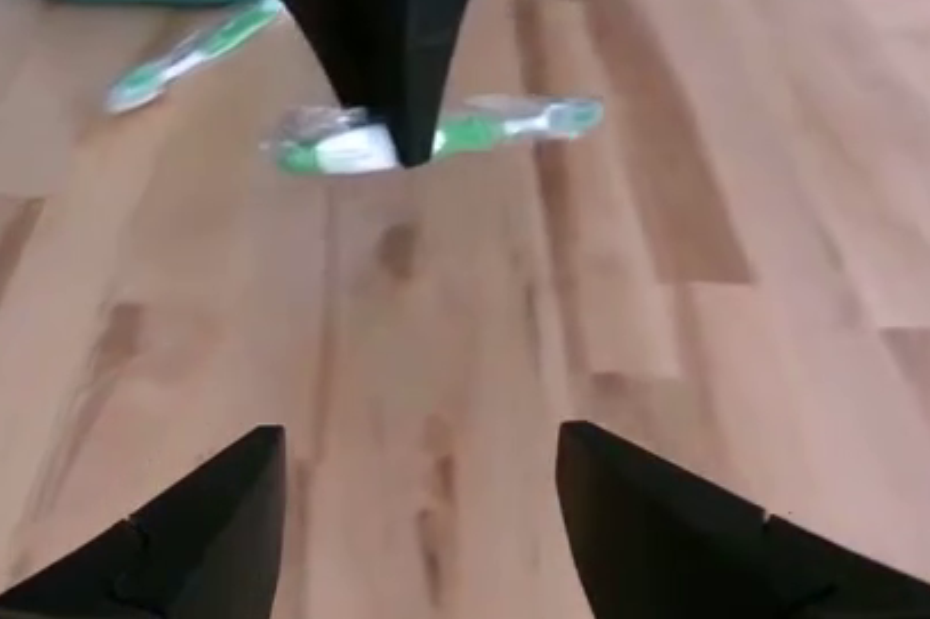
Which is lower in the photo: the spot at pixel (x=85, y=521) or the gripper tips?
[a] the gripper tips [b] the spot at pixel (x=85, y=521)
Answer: b
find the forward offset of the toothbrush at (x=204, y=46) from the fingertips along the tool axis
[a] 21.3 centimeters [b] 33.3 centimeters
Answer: b
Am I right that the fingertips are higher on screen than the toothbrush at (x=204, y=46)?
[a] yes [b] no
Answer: b
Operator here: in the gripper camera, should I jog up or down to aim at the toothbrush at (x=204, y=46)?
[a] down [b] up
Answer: b
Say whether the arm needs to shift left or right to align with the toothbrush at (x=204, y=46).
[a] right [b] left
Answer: b
